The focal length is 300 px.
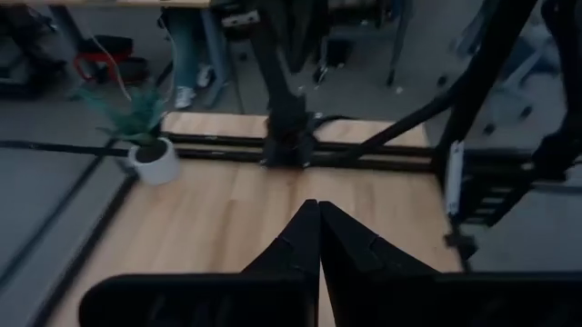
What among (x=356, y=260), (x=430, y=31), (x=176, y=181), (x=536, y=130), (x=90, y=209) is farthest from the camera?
(x=430, y=31)

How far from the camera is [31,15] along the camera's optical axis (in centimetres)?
258.9

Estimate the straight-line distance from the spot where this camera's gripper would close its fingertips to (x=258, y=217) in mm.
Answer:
545

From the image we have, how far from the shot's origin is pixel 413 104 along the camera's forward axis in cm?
232.9

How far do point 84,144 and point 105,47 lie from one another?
2.901ft

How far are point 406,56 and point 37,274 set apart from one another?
10.488 ft

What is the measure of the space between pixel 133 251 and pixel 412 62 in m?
2.872

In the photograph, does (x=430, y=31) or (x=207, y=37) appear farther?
(x=430, y=31)

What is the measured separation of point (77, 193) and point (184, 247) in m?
1.643

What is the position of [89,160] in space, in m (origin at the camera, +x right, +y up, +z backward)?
(-1.396, 0.041, -2.003)

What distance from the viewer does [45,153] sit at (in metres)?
2.068

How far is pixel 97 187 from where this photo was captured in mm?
1835

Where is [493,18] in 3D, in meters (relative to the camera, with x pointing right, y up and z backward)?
(0.309, 0.228, -0.450)

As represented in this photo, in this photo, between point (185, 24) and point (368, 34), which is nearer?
point (185, 24)

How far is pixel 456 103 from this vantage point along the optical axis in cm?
55.9

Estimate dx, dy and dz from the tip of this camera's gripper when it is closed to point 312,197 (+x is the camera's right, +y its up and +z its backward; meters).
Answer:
(0.034, -0.052, -0.562)

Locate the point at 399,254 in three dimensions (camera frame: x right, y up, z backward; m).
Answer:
(0.024, -0.020, -0.066)

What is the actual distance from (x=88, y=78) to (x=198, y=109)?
3.808ft

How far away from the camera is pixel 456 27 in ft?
10.676

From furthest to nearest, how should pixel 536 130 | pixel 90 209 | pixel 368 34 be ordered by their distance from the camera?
pixel 368 34
pixel 536 130
pixel 90 209

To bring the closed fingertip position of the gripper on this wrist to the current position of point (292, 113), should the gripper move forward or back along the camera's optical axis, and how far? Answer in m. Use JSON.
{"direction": "forward", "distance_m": 0.519}

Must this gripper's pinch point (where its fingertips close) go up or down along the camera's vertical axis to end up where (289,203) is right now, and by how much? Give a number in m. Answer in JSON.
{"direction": "down", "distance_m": 0.065}

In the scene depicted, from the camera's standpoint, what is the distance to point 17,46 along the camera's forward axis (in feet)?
7.820

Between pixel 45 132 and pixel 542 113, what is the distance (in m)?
3.687

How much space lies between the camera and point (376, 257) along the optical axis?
64 mm

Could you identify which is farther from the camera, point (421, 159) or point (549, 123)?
point (549, 123)

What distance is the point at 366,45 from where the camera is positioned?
3029mm
